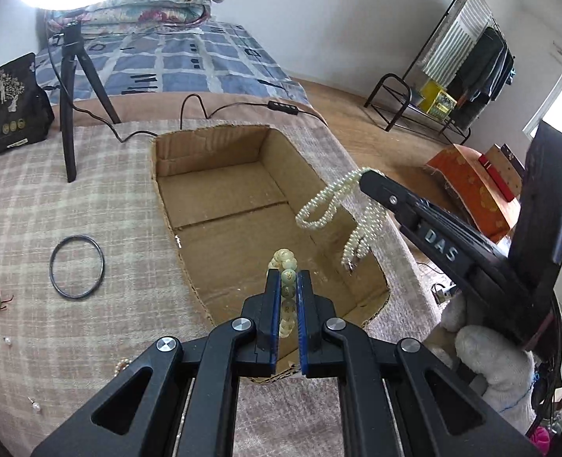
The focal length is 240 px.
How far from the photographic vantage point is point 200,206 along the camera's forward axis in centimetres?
26.5

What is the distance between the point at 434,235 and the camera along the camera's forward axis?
0.091 metres

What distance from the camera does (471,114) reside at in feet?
5.044

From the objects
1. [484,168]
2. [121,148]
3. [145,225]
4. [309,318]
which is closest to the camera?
[309,318]

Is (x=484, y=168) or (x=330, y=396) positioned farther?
(x=484, y=168)

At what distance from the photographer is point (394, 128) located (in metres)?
1.648

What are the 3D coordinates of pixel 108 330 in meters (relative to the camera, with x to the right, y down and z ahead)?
(-0.154, 0.093, 0.161)

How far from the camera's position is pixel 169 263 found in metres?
0.220

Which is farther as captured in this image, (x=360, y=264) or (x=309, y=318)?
(x=360, y=264)

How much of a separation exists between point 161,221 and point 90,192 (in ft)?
0.347

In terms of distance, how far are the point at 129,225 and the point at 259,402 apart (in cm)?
21.8

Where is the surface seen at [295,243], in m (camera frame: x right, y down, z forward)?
(0.017, 0.017, 0.282)

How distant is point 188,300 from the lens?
208 millimetres

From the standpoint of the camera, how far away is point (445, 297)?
768 millimetres

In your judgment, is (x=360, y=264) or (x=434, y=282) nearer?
(x=360, y=264)

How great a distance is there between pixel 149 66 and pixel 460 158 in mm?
1605

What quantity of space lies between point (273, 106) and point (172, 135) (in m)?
0.280

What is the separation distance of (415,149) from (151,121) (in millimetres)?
1813

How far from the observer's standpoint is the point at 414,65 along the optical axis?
1.248 m

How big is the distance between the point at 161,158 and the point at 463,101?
2.468 metres

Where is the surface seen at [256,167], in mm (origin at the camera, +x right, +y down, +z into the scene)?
(-34, -86, 332)

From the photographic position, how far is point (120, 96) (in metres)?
0.326

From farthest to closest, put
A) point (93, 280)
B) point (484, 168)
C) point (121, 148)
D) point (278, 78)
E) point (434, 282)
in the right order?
point (484, 168) > point (434, 282) > point (278, 78) > point (121, 148) > point (93, 280)
